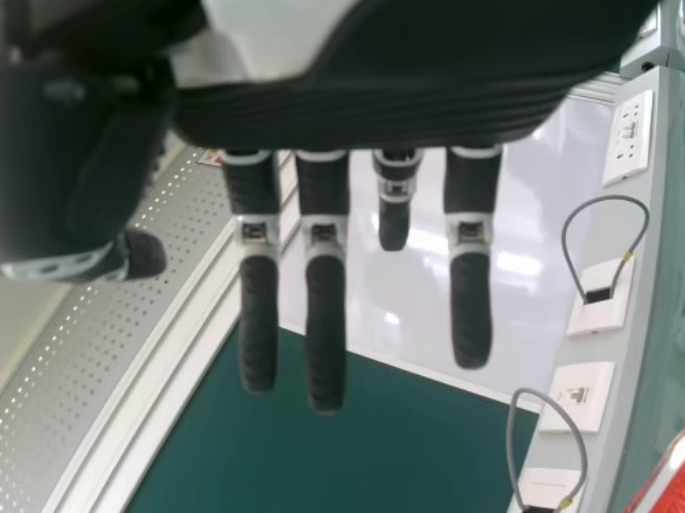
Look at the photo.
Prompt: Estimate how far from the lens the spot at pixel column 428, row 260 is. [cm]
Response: 74.4 cm.

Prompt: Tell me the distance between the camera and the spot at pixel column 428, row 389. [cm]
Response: 63.7 cm.

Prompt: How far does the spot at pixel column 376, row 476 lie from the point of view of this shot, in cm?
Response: 58.3 cm.

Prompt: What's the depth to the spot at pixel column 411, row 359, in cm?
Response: 66.0 cm.

